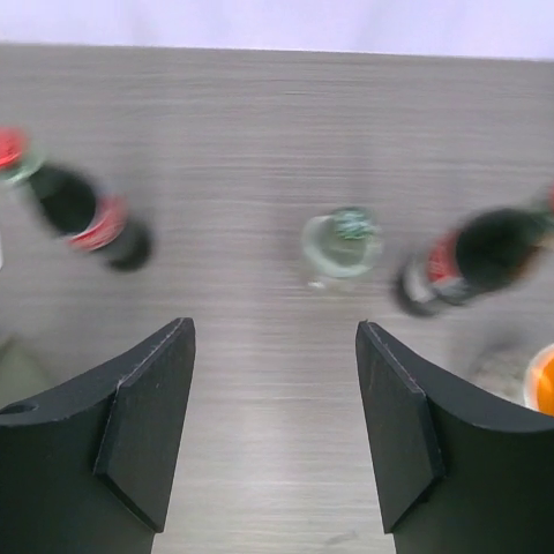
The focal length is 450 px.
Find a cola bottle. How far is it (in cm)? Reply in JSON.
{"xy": [489, 253], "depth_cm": 29.7}
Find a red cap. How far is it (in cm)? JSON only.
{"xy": [1, 147], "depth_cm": 26.7}
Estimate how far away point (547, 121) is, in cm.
54.0
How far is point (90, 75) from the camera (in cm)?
54.7
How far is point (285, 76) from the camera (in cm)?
54.9
